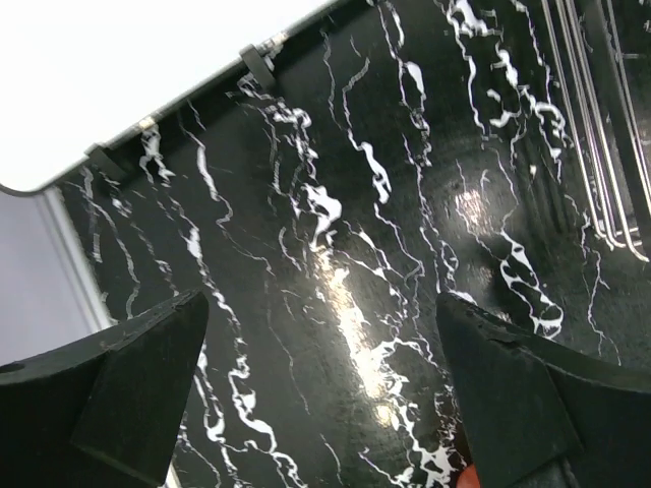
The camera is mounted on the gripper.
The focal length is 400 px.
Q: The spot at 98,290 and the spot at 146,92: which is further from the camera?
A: That would be the spot at 98,290.
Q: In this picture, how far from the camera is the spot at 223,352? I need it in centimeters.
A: Looks like 37.5 cm.
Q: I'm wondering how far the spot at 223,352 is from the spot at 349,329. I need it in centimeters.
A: ~12.3 cm
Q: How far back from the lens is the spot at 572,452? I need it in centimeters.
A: About 6.9 cm.
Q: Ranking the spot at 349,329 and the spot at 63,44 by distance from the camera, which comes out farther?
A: My answer is the spot at 349,329.
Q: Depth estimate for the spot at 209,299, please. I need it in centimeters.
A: Maybe 37.0 cm.
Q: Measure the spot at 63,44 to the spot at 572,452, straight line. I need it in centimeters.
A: That's roughly 35.8 cm.
